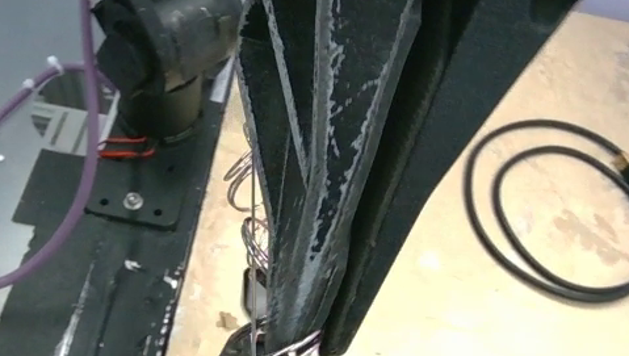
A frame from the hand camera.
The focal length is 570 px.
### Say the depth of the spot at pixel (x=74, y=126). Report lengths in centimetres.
Approximately 44.2 centimetres.

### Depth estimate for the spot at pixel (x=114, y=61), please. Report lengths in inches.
Approximately 14.3 inches.

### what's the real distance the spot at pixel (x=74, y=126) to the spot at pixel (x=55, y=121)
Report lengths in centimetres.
Approximately 1.6 centimetres.

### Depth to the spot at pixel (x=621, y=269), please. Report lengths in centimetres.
Approximately 47.3 centimetres.

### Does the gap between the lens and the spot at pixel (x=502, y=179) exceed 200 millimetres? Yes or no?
Yes.

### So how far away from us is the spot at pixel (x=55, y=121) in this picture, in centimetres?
Approximately 44.1 centimetres.

